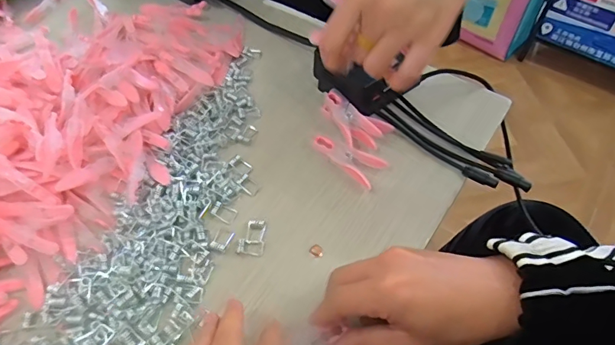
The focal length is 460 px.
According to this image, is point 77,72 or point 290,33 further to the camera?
point 290,33

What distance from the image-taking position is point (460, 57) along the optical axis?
5.042 feet

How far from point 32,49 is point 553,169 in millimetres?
1348

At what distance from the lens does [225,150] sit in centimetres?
45.3

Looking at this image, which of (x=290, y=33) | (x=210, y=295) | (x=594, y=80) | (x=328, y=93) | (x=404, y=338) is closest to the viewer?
(x=404, y=338)

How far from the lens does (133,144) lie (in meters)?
0.43

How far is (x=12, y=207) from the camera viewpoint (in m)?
0.40

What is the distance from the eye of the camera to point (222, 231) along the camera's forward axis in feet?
1.32

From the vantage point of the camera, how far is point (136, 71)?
1.593 feet

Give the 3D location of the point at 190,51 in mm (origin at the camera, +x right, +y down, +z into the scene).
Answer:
(-133, -138, 517)

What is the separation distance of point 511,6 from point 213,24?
119.5cm

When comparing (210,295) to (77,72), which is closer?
(210,295)

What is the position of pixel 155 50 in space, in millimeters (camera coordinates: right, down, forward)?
(-172, -138, 514)

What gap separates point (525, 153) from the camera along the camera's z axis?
137.4 cm

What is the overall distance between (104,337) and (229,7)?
41.5cm

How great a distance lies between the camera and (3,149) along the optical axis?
0.42 m

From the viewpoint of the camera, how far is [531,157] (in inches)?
53.83

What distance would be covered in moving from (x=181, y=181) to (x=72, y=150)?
10.4cm

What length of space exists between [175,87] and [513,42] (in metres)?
1.37

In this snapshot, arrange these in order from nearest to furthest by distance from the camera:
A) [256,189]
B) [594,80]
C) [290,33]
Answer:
[256,189] → [290,33] → [594,80]

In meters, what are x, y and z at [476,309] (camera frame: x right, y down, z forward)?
(0.105, 0.085, 0.284)

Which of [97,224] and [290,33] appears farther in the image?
[290,33]

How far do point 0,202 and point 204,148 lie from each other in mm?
181
